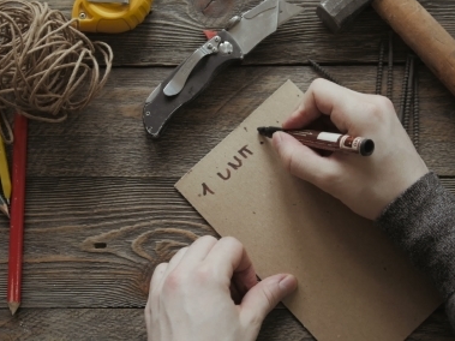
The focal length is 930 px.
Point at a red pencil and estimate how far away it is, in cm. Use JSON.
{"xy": [17, 213], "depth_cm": 74.6}
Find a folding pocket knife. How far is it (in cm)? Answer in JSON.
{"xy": [214, 60], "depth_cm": 75.1}
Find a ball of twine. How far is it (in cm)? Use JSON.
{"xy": [33, 60], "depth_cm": 70.6}
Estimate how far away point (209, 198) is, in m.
0.747
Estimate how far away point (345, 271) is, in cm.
72.8
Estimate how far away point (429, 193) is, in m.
0.689
